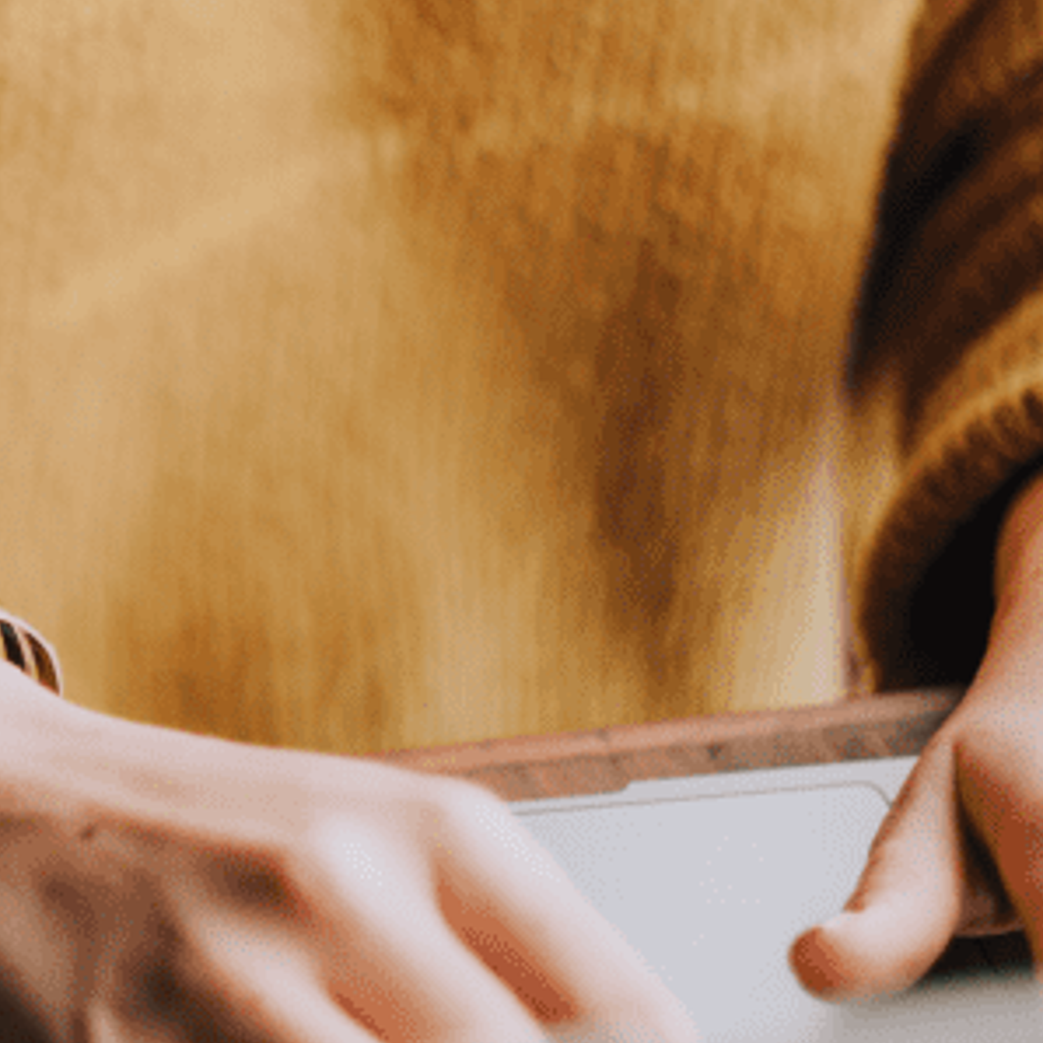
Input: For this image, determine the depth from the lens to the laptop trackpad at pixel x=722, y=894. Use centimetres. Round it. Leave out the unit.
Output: 45
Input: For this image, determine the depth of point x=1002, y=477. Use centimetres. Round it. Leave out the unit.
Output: 55
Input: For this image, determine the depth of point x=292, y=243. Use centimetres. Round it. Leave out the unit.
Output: 61
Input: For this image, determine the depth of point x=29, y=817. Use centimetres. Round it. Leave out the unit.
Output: 42
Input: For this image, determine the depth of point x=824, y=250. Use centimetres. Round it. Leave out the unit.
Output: 65
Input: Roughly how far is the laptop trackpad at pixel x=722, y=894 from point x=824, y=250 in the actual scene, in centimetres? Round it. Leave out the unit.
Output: 24
